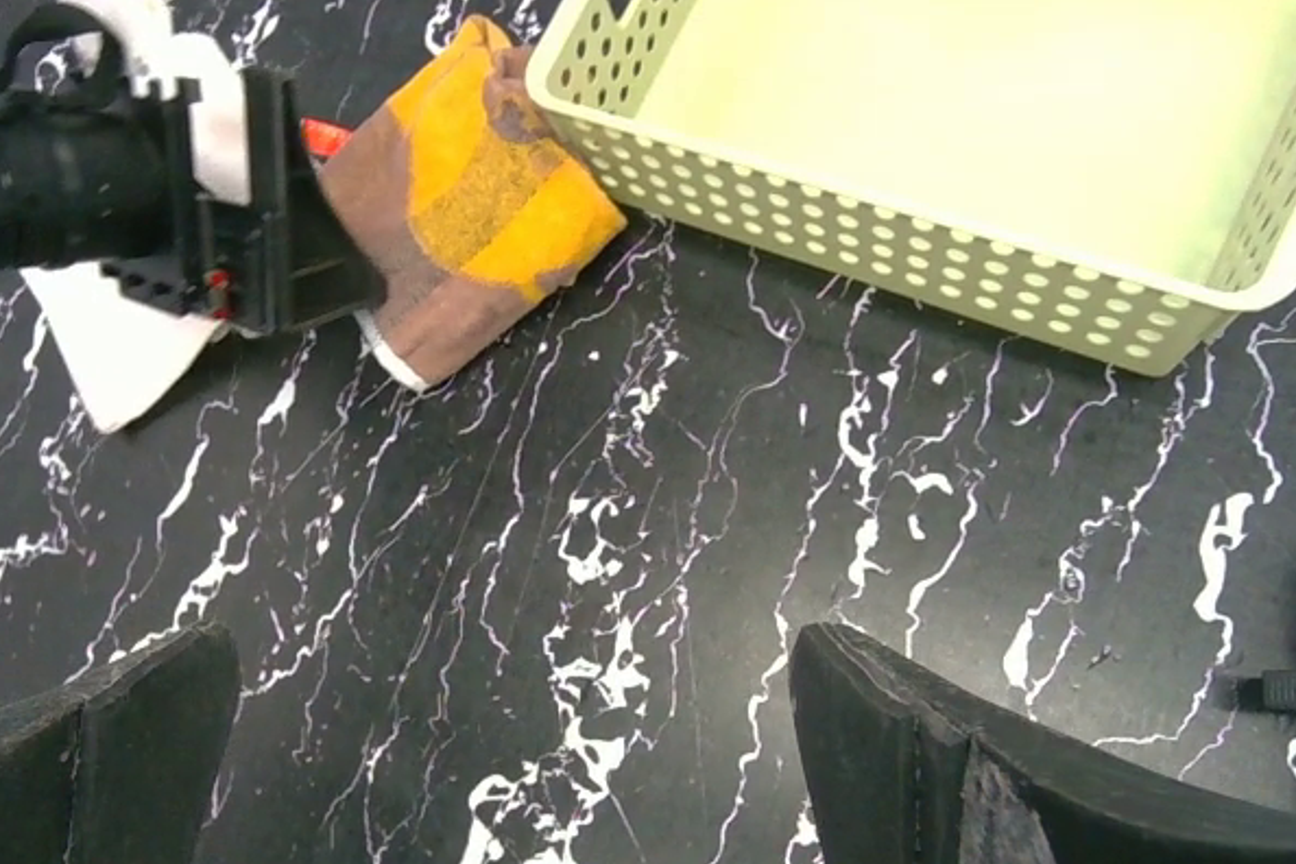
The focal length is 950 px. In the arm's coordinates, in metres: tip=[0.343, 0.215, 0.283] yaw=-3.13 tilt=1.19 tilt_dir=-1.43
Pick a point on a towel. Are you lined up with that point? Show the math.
Towel: pixel (476, 210)
Going straight down, the gripper lands at: (726, 747)
Error right in the image ~ -0.094 m
Error up in the image ~ 0.241 m
Image right, in the arm's axes = (cos(yaw), sin(yaw)) = (cos(-3.13), sin(-3.13)) = (-1.000, -0.012)
Image up, in the arm's axes = (-sin(yaw), cos(yaw)) = (0.012, -1.000)
Move = error right * image right + error up * image up = -0.094 * (-1.000, -0.012) + 0.241 * (0.012, -1.000) = (0.097, -0.240) m
Goal = tip + move = (0.343, 0.215) + (0.097, -0.240) = (0.440, -0.025) m
Distance to move = sqrt(0.097**2 + (-0.240)**2) = 0.259 m
Lined up (within 0.02 m)? 0.259 >= 0.02, so no
